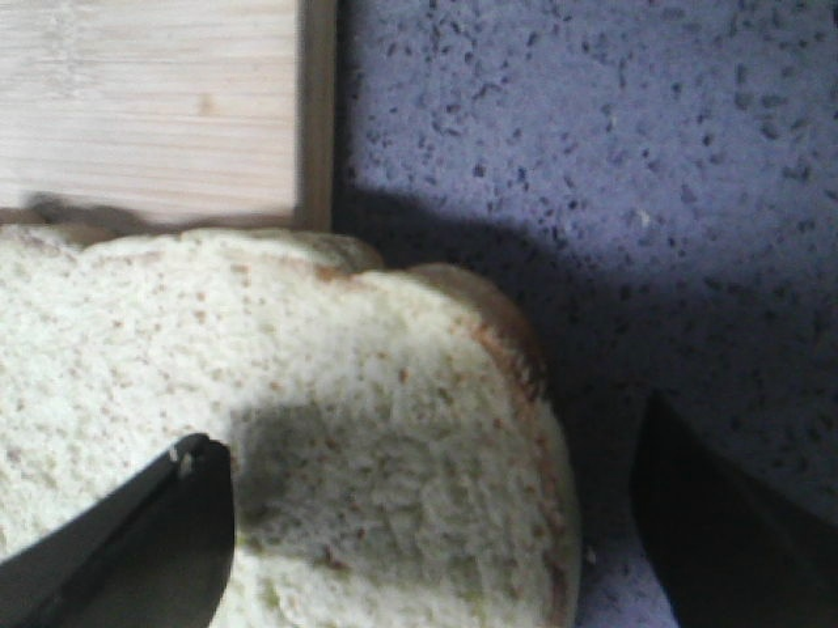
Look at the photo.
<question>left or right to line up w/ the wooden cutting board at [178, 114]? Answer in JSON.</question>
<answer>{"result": "left"}</answer>
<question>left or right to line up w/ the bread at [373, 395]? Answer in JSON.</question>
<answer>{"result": "left"}</answer>
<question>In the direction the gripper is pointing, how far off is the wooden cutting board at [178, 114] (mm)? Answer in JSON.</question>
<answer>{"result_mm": 50}</answer>
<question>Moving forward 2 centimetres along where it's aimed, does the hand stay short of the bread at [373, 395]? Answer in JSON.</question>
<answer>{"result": false}</answer>
